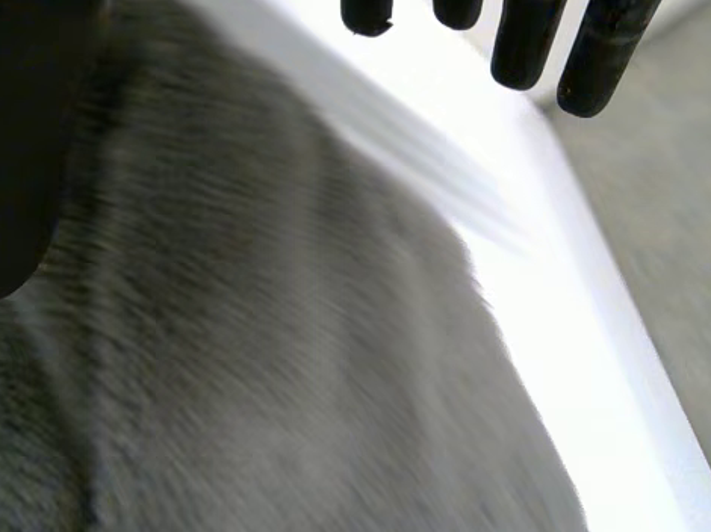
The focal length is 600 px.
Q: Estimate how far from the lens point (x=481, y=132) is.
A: 621 mm
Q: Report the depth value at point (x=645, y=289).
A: 717 mm
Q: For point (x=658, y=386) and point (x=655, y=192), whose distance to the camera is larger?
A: point (x=655, y=192)
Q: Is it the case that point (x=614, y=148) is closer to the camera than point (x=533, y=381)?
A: nope
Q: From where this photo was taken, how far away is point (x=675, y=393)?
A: 658 mm
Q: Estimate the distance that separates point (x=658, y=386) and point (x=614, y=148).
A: 332 mm
